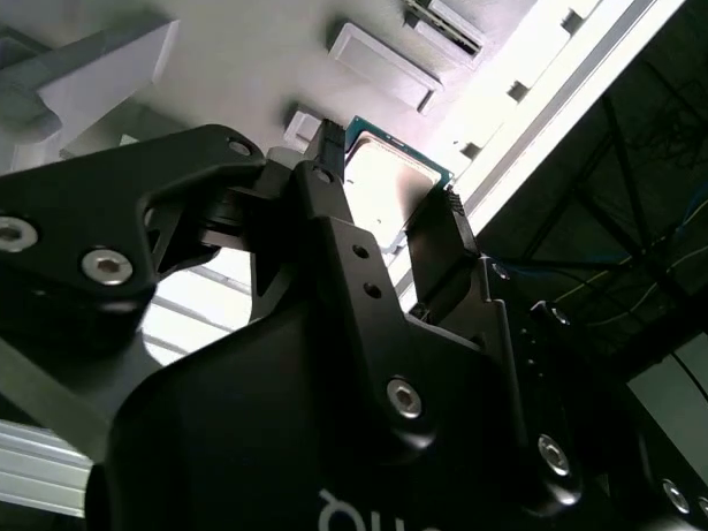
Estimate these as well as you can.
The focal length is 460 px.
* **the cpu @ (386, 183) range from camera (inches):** 6.0
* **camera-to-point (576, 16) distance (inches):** 9.0
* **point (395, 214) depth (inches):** 6.3
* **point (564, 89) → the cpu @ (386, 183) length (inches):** 6.2
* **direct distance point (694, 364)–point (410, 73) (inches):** 49.5
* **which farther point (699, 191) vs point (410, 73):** point (699, 191)
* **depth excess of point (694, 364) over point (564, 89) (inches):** 34.4
